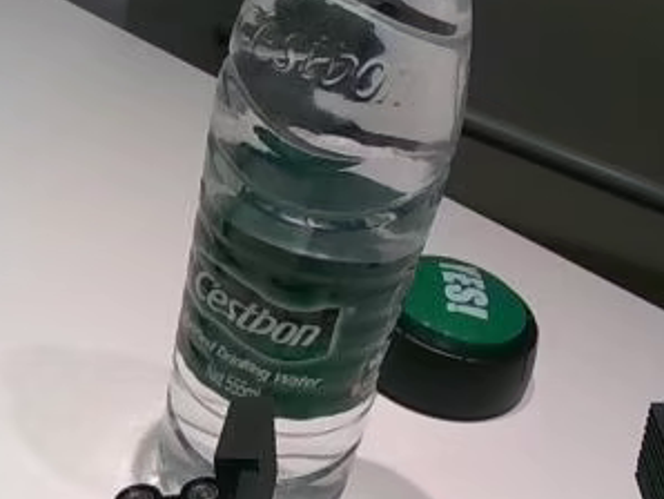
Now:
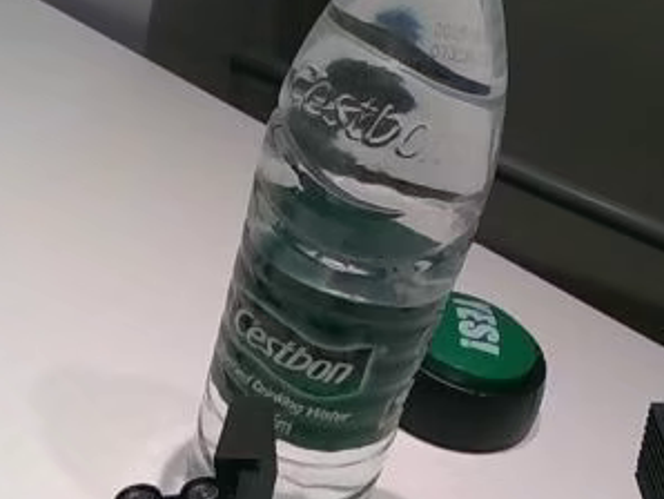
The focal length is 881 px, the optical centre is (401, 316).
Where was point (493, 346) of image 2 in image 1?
[481, 310]
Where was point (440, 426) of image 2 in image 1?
[423, 392]
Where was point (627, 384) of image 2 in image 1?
[623, 349]
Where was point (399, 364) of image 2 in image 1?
[370, 324]
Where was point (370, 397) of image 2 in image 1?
[341, 360]
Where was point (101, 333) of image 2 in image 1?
[74, 308]
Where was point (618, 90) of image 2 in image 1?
[612, 52]
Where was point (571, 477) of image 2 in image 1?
[565, 444]
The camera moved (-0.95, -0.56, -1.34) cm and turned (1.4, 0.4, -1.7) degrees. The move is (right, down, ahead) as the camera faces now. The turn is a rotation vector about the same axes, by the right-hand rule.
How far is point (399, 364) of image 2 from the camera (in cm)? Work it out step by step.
Match in image 1: (370, 324)
Lens distortion: small
With the camera's turn undone = (370, 324) rotated by (-1.4, -0.4, 1.7) degrees = (363, 345)
Shift in x = 363 − 399 = -36 px
Pixels from centre = 363 − 401 = -38 px
Depth = (focal length × move right − pixels from centre × move ahead) / shift = (881 × (-0.95) − (-38) × (-1.34)) / (-36) = (-836.95 − 50.92) / (-36) = -887.87 / (-36) = 24.7 cm
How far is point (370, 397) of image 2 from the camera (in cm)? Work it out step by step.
Match in image 1: (341, 360)
Lens distortion: small
With the camera's turn undone = (341, 360) rotated by (-1.4, -0.4, 1.7) degrees = (333, 380)
Shift in x = 333 − 370 = -37 px
Pixels from centre = 333 − 401 = -68 px
Depth = (focal length × move right − pixels from centre × move ahead) / shift = (881 × (-0.95) − (-68) × (-1.34)) / (-37) = (-836.95 − 91.12) / (-37) = -928.07 / (-37) = 25.1 cm
